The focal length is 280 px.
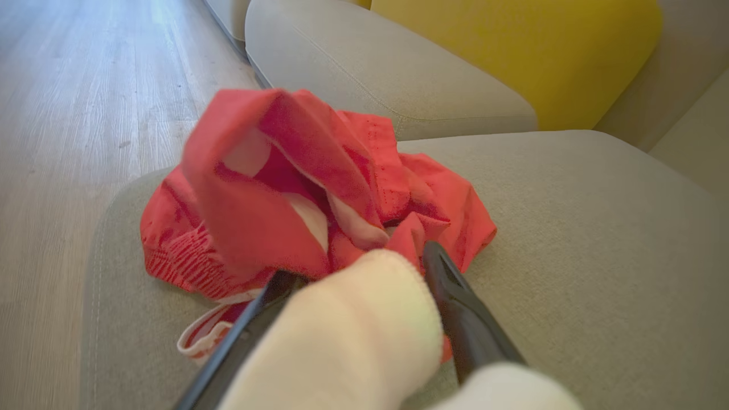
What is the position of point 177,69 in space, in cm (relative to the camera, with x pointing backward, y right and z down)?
(-128.3, -86.3, -62.7)

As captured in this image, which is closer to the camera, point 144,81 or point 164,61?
point 144,81

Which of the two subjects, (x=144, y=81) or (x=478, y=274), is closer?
(x=478, y=274)

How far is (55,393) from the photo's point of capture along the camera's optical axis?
15.32 inches

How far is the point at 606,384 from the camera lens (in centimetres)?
21.7

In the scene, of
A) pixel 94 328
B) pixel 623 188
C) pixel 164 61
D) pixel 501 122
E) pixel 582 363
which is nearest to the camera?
pixel 94 328

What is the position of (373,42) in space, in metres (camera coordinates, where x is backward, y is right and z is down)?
(-0.845, 0.030, -0.488)

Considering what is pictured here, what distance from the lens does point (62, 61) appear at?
1145 millimetres

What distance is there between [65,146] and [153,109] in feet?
0.983

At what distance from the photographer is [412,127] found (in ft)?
1.844

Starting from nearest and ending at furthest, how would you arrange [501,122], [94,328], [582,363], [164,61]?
1. [94,328]
2. [582,363]
3. [501,122]
4. [164,61]

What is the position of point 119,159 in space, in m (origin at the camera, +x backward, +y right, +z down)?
(-0.785, -0.696, -0.130)

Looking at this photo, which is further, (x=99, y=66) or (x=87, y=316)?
(x=99, y=66)

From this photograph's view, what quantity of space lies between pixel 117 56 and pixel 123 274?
1637 mm

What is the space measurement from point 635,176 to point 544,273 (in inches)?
17.17

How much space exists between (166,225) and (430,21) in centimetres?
121.7

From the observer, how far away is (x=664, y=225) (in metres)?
0.418

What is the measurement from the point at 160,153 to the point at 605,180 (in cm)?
109.9

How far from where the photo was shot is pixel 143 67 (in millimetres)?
1236

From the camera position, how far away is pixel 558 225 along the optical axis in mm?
360

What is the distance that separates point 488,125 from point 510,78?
325 mm

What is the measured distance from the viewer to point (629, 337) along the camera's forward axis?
0.837ft

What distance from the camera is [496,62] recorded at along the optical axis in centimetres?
90.3
